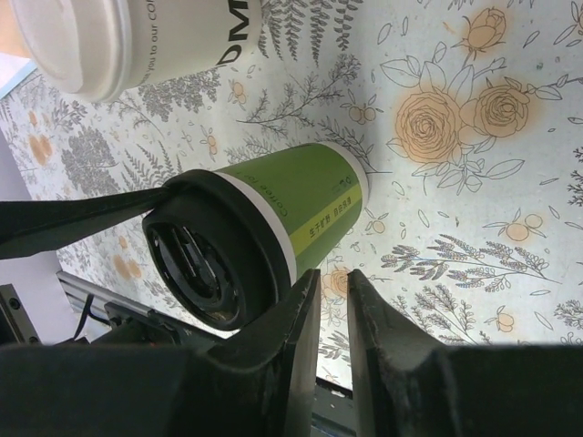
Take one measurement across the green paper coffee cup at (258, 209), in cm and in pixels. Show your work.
Real size ≈ 13.0 cm
Edge pixels: (169, 287), (334, 144)
Size in the image = √((334 - 169)² + (287 - 144)²) = 218 px
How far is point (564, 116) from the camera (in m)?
0.19
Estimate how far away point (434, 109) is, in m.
0.22
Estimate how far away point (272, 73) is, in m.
0.28
